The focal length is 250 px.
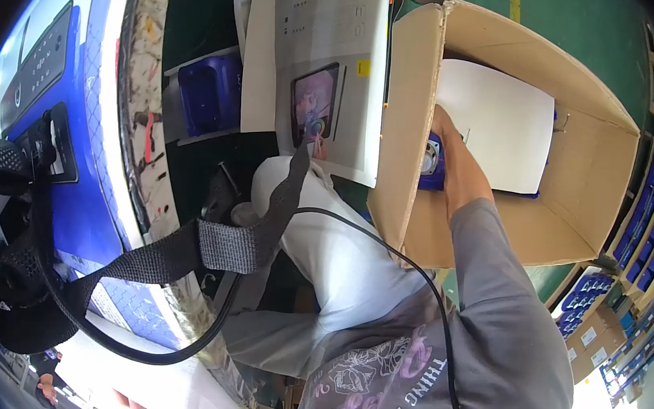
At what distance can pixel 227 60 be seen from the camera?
543 millimetres

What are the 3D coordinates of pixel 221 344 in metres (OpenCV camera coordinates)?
(-0.071, 0.091, 0.132)

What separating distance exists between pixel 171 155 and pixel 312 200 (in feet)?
2.399

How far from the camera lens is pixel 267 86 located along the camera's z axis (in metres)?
0.634

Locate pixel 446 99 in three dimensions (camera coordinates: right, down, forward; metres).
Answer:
(0.307, -0.280, 0.544)

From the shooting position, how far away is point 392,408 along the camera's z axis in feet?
0.635

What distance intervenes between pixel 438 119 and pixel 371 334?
0.475 meters

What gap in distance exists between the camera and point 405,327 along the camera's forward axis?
0.375 meters

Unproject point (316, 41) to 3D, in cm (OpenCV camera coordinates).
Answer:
(-2.7, -37.6, 47.1)

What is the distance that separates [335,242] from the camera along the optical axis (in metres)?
0.351

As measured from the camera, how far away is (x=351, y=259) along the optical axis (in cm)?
35.8

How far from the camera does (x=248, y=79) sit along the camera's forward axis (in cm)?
61.2

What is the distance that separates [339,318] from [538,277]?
149.5 cm

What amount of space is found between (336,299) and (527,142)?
75.4 cm

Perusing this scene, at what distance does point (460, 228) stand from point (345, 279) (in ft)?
0.616

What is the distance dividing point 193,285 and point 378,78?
436 mm

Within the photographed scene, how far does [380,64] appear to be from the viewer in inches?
15.38

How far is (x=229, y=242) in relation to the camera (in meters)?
0.094
